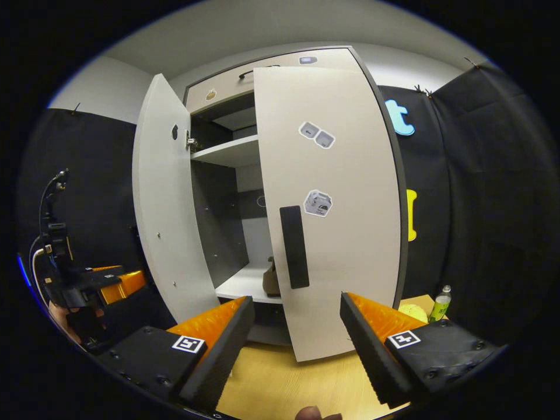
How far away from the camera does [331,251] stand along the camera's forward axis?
1.109ft

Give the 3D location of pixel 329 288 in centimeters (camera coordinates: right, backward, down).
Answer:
(10.1, -34.5, 18.4)

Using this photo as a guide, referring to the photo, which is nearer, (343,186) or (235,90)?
(343,186)

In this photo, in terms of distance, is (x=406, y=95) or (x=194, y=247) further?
(x=406, y=95)

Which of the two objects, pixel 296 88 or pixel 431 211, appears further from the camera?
pixel 431 211

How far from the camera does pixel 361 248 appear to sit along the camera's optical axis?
331mm

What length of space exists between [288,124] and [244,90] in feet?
0.671

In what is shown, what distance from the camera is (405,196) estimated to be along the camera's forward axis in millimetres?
311

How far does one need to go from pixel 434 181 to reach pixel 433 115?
0.503 m

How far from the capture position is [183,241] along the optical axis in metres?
0.408

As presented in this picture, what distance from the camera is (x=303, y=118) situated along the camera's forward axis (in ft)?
1.063

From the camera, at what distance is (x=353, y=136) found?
0.314 metres

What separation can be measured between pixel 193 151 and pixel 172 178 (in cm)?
13.4

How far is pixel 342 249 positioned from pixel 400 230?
13.0 centimetres

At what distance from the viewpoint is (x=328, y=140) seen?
32.2cm

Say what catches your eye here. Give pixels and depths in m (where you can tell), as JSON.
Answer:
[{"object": "brown shoe", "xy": [270, 279], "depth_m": 0.457}, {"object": "shoe cabinet", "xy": [290, 70]}, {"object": "white shelf", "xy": [240, 284], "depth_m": 0.552}]

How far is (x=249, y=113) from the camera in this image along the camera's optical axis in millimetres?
537

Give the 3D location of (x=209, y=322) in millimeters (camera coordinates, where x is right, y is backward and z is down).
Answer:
(-46, -92, 80)
